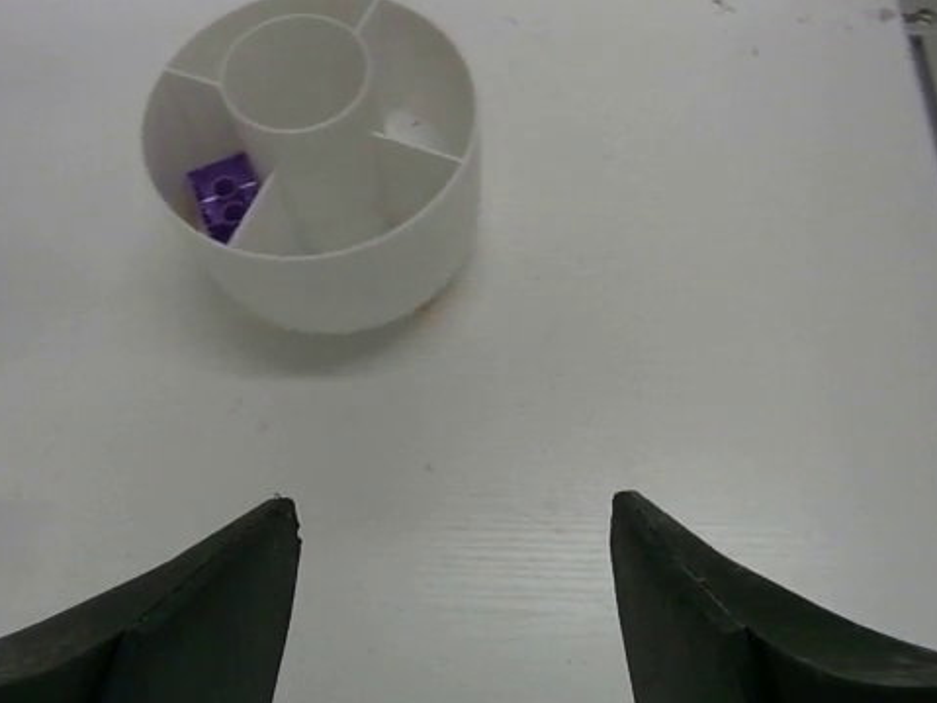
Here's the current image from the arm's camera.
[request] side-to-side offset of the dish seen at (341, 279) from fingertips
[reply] 2.1 in to the left
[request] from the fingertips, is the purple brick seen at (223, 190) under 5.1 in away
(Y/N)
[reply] N
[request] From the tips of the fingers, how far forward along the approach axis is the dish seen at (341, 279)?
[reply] 6.9 in
